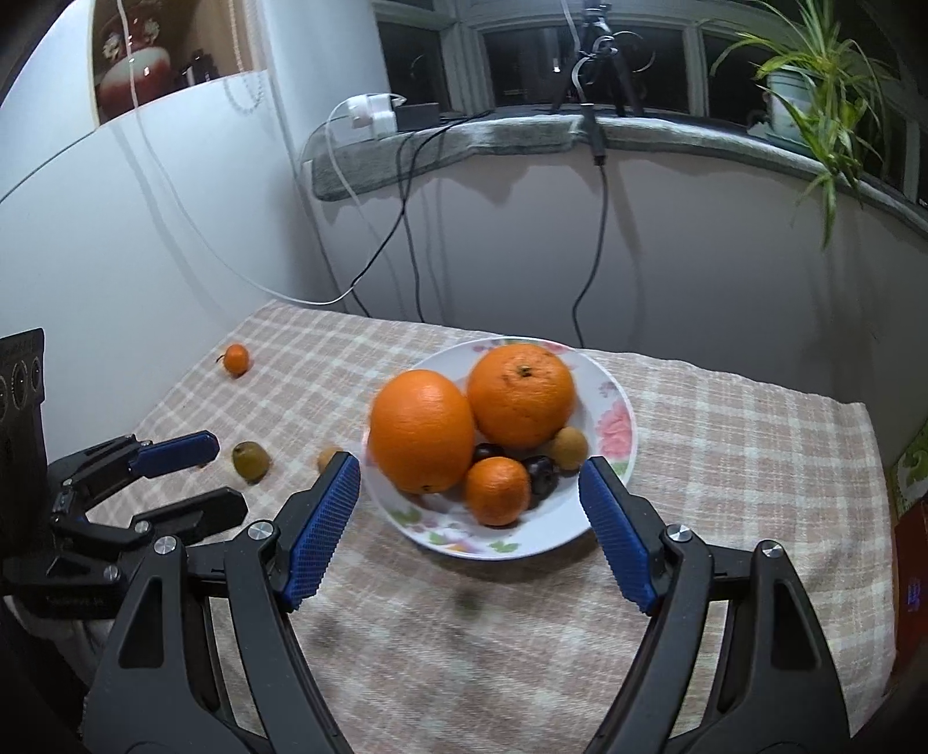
What's the actual width across the small orange fruit at pixel 497,485 in millimeters?

35

From the small orange fruit at pixel 497,485, how far is the white flowered plate at pixel 436,522 in millimeters?

44

What's the depth to the white flowered plate at pixel 436,522 in millimeters?

190

At what distance from the camera does the small orange fruit at pixel 497,485 appear in millimeters?

179

